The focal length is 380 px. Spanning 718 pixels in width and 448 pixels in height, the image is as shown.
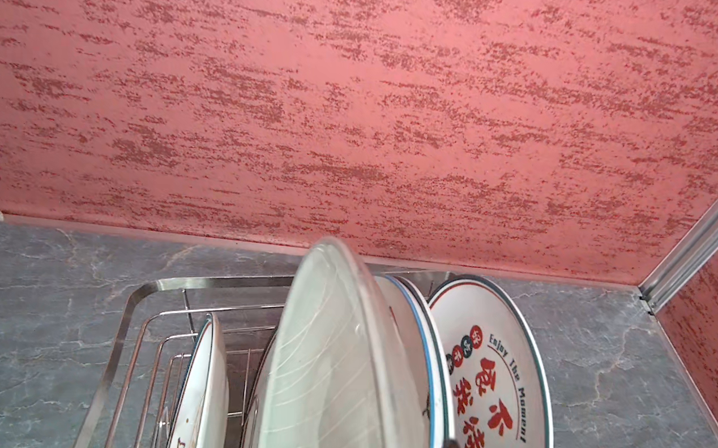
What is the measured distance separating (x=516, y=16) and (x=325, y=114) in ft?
0.71

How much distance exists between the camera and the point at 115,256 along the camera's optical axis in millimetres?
515

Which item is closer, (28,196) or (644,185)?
(644,185)

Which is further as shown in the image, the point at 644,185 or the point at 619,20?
the point at 644,185

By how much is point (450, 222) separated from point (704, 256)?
1.317ft

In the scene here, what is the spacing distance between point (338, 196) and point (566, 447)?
390mm

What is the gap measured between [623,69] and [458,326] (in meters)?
0.32

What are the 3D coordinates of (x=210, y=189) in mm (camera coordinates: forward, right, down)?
(523, -184, -39)

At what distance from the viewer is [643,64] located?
1.245 feet

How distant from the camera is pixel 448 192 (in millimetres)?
496

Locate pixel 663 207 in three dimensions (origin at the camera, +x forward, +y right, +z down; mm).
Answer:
(496, 440, -24)

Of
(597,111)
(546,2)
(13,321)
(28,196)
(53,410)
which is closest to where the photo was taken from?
(546,2)

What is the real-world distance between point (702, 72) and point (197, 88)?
1.789 feet

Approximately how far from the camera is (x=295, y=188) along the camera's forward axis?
510mm

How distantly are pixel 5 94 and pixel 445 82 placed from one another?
45.6 cm

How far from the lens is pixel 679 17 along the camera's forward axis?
0.35 m

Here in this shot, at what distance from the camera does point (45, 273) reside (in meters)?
0.49

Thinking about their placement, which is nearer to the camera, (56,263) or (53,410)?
(53,410)

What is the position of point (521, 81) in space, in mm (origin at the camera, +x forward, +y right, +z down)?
(399, 176, -144)

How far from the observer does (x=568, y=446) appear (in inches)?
15.02

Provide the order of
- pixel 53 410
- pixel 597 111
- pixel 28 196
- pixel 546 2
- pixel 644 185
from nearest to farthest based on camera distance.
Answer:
pixel 546 2, pixel 53 410, pixel 597 111, pixel 644 185, pixel 28 196

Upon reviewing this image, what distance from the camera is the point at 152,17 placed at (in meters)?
0.40

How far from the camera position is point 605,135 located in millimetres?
431
